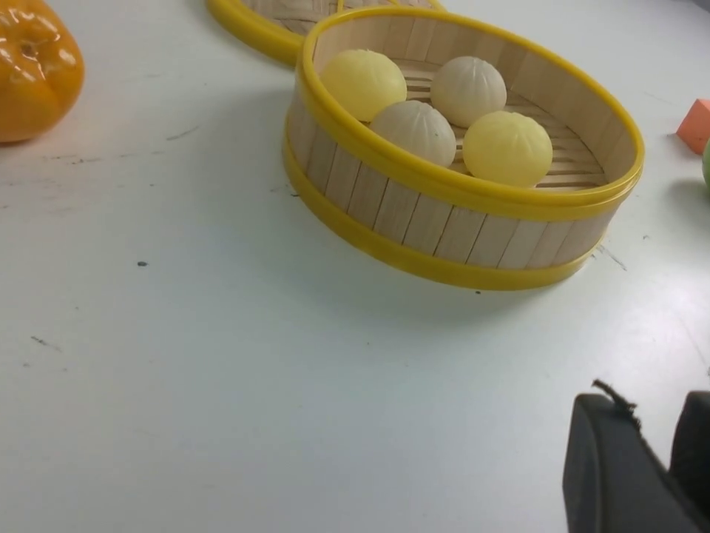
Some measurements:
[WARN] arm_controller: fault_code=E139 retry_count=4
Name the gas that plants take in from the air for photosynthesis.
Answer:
Carbon dioxide
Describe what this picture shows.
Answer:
A round bamboo steamer with yellow rims holds two yellow and two white bun-like items on a white surface, with a shiny orange fruit or vegetable at the left and a dark gripper at the lower right.
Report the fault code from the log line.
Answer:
The fault code is E139.
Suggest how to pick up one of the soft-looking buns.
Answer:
Grip it gently from the sides.
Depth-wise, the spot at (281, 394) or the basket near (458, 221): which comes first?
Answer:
The spot at (281, 394).
